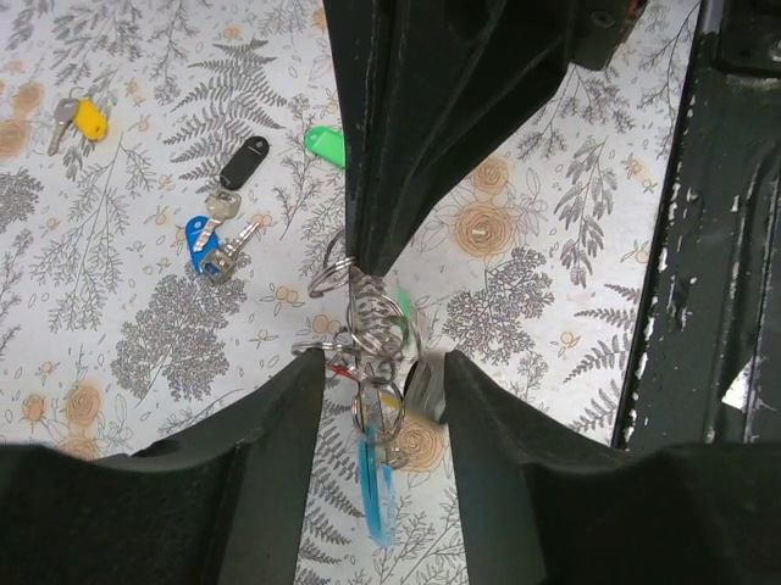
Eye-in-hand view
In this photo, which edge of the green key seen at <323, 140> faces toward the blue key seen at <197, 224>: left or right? Left
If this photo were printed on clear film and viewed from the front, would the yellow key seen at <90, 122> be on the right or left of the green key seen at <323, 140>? Left
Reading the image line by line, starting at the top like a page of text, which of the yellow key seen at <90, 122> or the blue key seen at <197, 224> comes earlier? The yellow key
